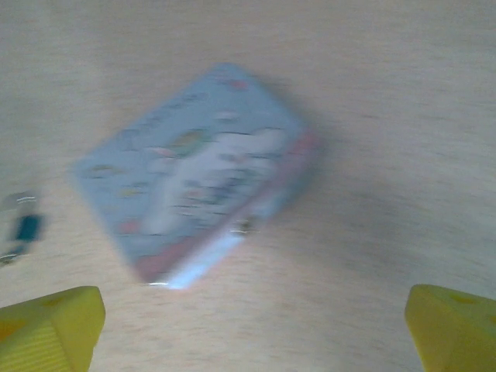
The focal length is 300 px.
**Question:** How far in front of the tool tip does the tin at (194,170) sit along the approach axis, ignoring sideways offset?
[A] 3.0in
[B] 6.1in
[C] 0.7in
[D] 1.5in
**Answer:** [B] 6.1in

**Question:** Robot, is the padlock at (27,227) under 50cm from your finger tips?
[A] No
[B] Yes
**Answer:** [B] Yes

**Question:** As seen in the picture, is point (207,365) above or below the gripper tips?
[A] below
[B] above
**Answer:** [A] below

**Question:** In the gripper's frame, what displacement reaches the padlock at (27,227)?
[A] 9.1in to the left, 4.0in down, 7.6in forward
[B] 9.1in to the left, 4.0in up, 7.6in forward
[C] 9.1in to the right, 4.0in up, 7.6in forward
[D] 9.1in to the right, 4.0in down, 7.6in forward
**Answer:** [A] 9.1in to the left, 4.0in down, 7.6in forward

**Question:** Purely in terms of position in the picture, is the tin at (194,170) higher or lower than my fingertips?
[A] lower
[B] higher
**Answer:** [B] higher

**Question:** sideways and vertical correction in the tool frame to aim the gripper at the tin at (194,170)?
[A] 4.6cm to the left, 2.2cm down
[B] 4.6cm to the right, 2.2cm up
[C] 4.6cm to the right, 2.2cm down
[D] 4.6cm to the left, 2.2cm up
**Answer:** [A] 4.6cm to the left, 2.2cm down

